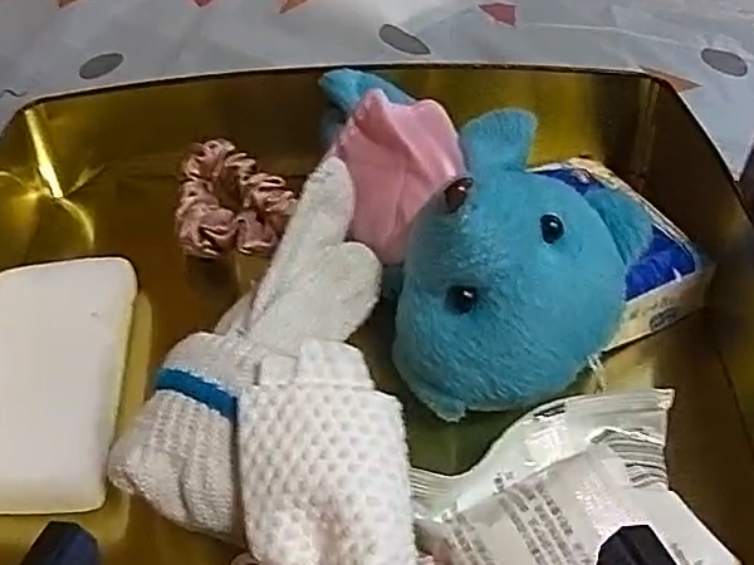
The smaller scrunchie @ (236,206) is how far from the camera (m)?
Around 0.297m
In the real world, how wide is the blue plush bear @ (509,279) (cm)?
Around 6.7cm
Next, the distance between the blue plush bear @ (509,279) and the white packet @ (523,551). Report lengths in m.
Around 0.072m
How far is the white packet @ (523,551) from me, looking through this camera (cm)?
Around 17.8cm
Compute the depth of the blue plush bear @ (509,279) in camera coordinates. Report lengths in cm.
Around 20.4cm
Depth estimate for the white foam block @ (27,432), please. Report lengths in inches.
Around 8.9in
